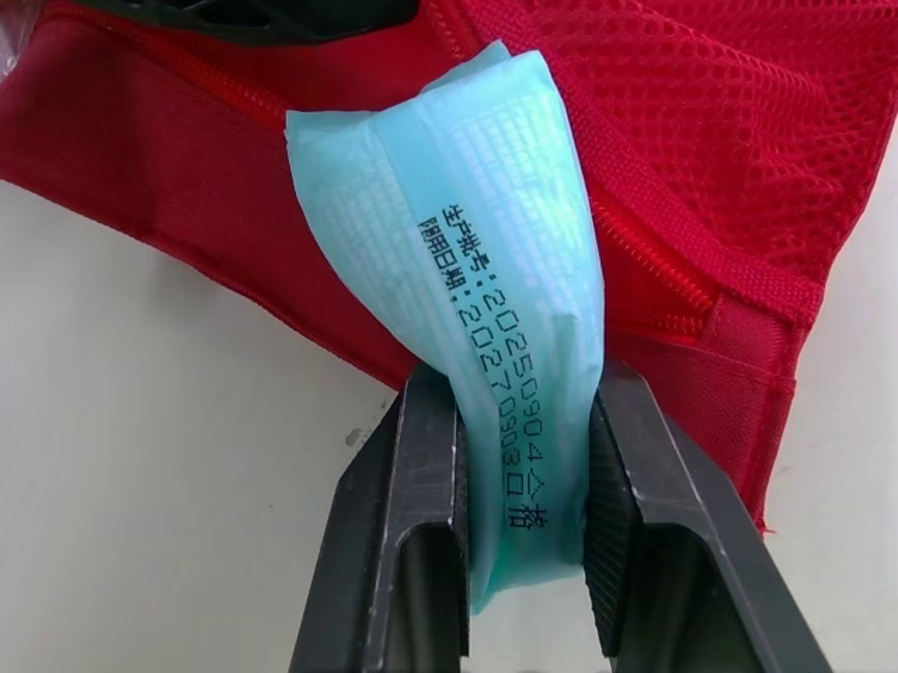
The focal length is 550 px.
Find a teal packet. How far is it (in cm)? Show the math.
Pixel: (463, 212)
Opposite edges: (410, 99), (584, 533)
Span in the image = sqrt((584 - 410)**2 + (533 - 99)**2) = 468 px
True span ~ 6.3 cm
Depth = focal length * true span / span in the image = 550 * 6.3 / 468 = 7.4 cm
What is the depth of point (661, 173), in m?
0.109
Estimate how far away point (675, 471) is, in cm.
6.1
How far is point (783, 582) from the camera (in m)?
0.055
